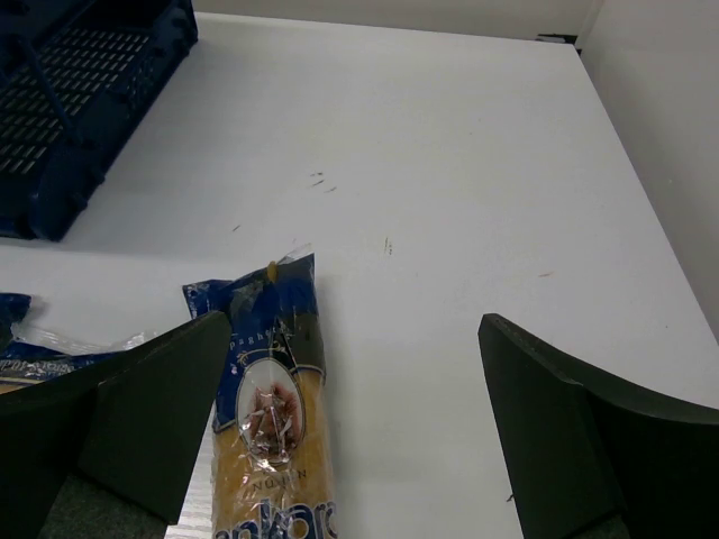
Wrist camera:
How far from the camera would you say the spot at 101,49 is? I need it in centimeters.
45.1 cm
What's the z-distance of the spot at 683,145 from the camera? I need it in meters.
0.397 m
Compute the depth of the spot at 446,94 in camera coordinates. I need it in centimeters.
47.5 cm
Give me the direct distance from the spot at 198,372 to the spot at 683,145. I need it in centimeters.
45.3 cm
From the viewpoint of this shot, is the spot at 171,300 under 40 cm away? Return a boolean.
true
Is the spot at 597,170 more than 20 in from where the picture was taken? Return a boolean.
false
